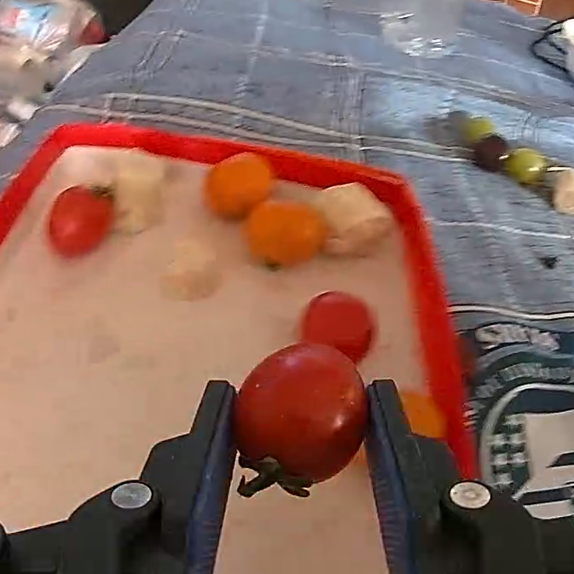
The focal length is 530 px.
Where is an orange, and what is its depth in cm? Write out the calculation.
Position in the image: (241, 179)
Edge pixels: (208, 207), (266, 161)
Apparent size = √((266 - 208)² + (207 - 161)²) = 74 px
Real size ≈ 3.8 cm
Depth = focal length × real size / apparent size = 530 × 3.8 / 74 = 27.2 cm
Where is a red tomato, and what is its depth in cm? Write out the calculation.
Position in the image: (336, 318)
Edge pixels: (305, 308), (372, 337)
Apparent size = √((372 - 305)² + (337 - 308)²) = 73 px
Real size ≈ 3.0 cm
Depth = focal length × real size / apparent size = 530 × 3.0 / 73 = 21.8 cm
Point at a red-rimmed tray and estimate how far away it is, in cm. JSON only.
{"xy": [0, 280], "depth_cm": 21.1}
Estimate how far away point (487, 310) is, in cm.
25.9
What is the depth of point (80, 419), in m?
0.18
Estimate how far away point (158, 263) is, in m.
0.24
